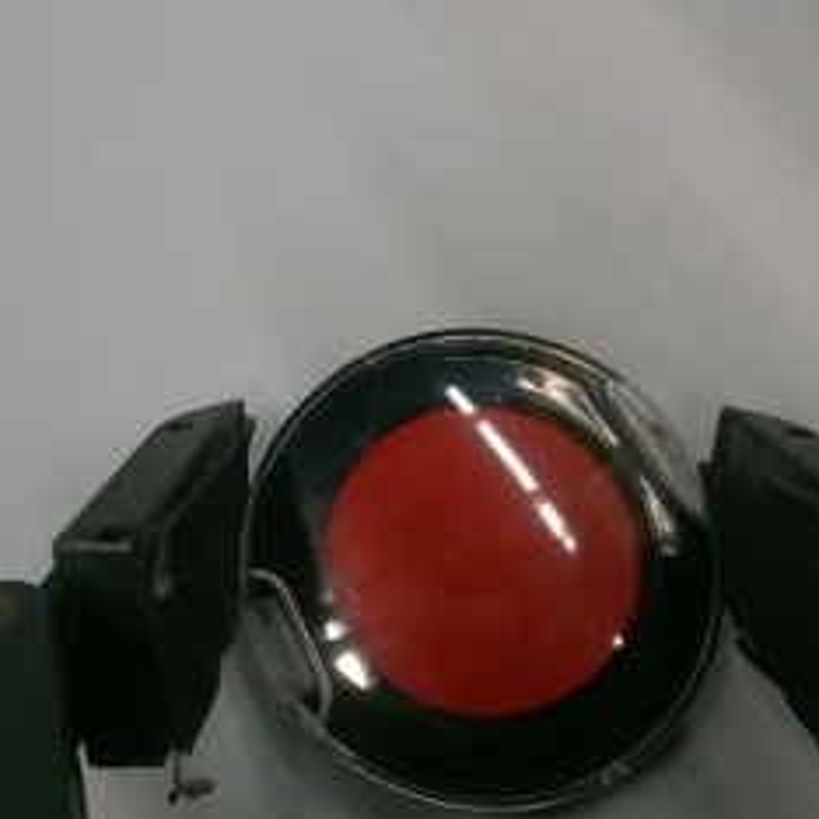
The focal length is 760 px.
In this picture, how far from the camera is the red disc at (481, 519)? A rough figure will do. 3 in
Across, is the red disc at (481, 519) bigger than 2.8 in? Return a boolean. False
